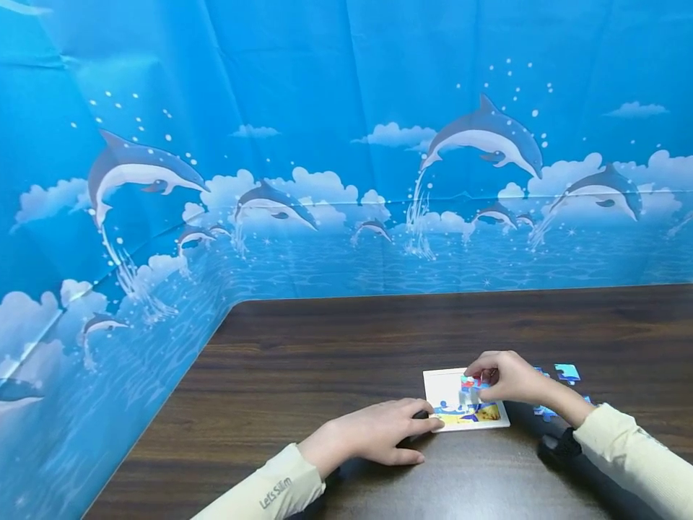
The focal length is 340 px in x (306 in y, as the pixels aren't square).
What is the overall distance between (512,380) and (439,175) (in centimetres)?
37.4

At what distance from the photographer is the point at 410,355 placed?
22.70 inches

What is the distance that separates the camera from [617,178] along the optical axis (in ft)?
1.66

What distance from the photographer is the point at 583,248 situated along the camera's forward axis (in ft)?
1.97

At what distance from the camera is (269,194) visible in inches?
25.70

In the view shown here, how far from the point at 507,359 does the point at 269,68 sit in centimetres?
57.4

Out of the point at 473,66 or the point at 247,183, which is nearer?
the point at 473,66

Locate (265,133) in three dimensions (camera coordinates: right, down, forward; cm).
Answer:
(-13.1, -23.3, 58.5)

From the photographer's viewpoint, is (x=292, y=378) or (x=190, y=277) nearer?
(x=292, y=378)

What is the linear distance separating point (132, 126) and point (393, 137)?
39.0 centimetres

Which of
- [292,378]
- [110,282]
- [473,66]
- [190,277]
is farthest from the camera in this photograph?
[190,277]

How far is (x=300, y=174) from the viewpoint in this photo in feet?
2.03

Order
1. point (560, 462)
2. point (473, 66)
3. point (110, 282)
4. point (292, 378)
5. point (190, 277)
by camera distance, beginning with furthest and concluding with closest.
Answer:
point (190, 277) → point (292, 378) → point (110, 282) → point (473, 66) → point (560, 462)

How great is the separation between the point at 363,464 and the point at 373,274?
1.252 feet

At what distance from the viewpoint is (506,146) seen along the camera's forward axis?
20.28 inches

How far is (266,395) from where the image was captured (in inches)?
22.86

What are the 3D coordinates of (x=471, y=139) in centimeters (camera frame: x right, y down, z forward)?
(20.1, -21.5, 52.4)

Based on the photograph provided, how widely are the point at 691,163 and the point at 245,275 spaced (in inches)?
33.60

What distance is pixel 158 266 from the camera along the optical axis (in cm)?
62.6

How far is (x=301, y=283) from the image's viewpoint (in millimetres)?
771

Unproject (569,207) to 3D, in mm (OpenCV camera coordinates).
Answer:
(392, -104, 553)

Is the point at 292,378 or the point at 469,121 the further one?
the point at 292,378

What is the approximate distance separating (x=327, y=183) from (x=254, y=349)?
374 mm
